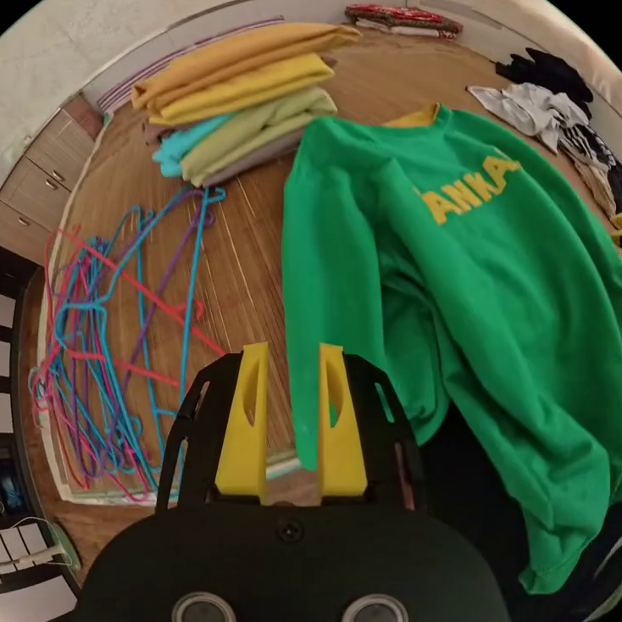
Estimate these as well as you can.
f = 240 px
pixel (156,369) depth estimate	26 centimeters
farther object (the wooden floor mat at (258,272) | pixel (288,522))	the wooden floor mat at (258,272)
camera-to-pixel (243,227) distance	31 centimeters
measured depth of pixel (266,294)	27 centimeters
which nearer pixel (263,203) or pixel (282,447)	pixel (282,447)
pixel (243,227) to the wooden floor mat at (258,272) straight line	8 centimeters
